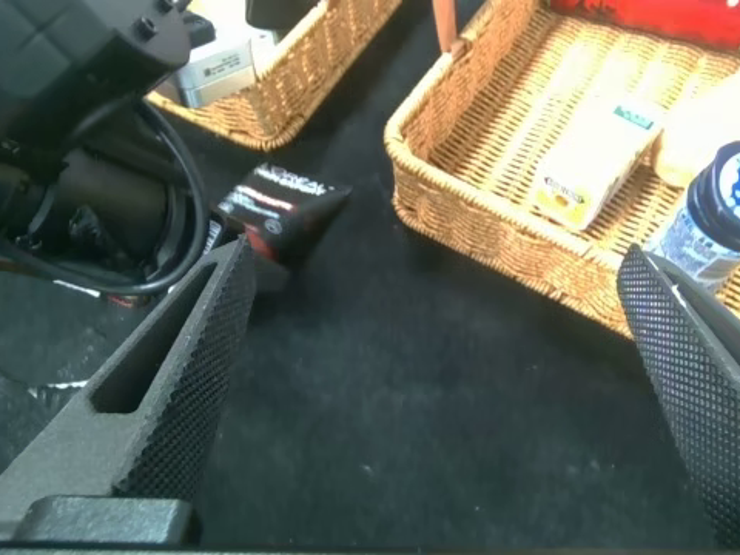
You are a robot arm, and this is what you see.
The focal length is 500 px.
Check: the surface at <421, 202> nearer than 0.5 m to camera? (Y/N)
Y
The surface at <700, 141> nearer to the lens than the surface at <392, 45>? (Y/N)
Y
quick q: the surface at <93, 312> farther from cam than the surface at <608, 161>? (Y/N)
Y
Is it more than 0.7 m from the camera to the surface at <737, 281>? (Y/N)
N
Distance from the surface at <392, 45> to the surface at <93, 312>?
0.303 m
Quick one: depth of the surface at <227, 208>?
0.328 m
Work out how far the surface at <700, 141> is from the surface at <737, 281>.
0.088 m
